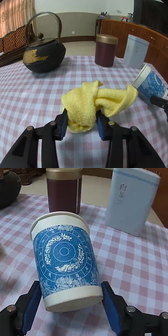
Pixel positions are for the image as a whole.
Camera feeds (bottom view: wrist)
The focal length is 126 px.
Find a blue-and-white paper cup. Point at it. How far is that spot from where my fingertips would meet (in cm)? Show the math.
Where the fingertips would meet: pixel (71, 286), depth: about 12.9 cm
Blue-and-white paper cup: pixel (65, 257), depth: about 9.7 cm
Ahead = object depth - fingertip depth = 9.7 - 12.9 = -3.2 cm
Right of the fingertips: about -0.5 cm
Down from the fingertips: about -3.2 cm
Distance = sqrt(ahead^2 + right^2 + down^2) = sqrt((-3.2)^2 + (-0.5)^2 + (-3.2)^2) = 4.6 cm
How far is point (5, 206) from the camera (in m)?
0.288
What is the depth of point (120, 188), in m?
0.178
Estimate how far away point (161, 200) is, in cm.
106.7
